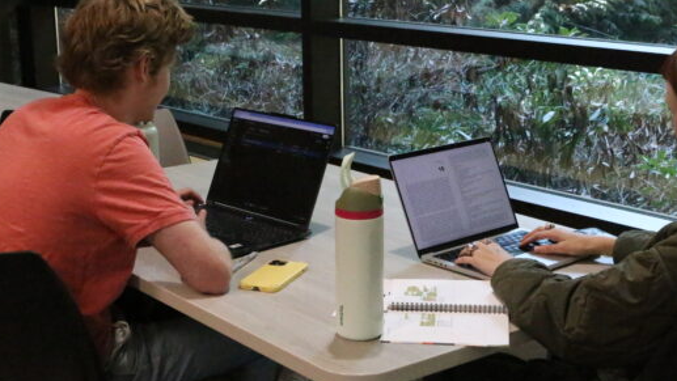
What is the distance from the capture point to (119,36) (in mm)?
2090

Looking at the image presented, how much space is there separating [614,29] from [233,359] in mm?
1703

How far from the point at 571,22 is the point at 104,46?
5.78ft

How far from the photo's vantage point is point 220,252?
2.03 m

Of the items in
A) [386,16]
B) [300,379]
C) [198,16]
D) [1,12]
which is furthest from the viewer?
[1,12]

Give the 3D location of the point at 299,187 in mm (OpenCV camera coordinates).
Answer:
(-92, -6, 2483)

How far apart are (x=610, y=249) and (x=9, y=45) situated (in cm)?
449

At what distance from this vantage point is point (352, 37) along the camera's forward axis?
3.98m

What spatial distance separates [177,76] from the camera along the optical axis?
5.07 m

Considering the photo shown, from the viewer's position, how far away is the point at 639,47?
3.07 m

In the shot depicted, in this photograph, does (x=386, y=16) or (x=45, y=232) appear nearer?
(x=45, y=232)

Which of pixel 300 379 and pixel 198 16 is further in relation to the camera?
pixel 198 16

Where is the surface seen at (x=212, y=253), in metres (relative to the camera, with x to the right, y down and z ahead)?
(-0.24, 0.12, 2.01)

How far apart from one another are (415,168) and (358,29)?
70.4 inches

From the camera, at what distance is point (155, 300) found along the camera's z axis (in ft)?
7.84

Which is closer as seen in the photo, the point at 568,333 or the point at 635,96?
the point at 568,333

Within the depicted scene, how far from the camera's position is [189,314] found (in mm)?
2016

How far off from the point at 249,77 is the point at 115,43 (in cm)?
259

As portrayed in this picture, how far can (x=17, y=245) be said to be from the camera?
2024 millimetres

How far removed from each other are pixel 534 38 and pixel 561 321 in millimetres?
1727

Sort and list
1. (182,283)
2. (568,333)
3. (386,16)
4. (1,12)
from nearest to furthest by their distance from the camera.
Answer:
(568,333) → (182,283) → (386,16) → (1,12)

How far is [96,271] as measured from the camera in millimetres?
2081

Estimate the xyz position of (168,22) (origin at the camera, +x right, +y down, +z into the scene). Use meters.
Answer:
(-0.34, -0.34, 2.14)
